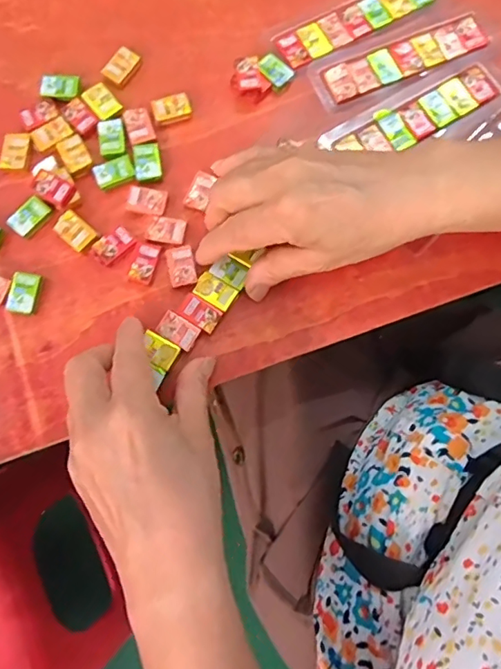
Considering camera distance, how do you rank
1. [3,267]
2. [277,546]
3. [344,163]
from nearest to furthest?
[344,163]
[3,267]
[277,546]

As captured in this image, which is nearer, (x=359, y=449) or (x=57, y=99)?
(x=57, y=99)

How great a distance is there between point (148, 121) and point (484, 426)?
0.299 meters

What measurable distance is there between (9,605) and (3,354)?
42.4 cm

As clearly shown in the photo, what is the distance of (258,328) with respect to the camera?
1.062ft

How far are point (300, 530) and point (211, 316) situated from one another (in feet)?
0.555

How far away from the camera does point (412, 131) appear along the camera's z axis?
13.16 inches

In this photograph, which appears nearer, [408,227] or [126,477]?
[126,477]

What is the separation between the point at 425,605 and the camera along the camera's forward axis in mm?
255

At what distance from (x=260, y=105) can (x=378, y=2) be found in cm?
11.3

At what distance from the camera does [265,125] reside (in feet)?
1.125

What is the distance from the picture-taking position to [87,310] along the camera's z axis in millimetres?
320

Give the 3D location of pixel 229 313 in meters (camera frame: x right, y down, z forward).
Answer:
(-0.014, -0.014, 0.324)

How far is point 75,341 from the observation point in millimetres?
316

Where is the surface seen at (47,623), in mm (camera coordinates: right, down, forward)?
(-243, 342, 620)

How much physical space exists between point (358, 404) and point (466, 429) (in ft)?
0.272

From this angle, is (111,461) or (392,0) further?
(392,0)

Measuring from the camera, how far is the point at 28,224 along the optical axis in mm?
317

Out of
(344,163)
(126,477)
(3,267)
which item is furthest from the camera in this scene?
(3,267)

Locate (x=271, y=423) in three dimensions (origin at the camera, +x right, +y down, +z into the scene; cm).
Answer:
(1.6, 6.6, 38.5)

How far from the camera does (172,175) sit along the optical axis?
1.090ft

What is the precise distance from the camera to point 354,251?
0.889ft

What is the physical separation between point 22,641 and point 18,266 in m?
0.485
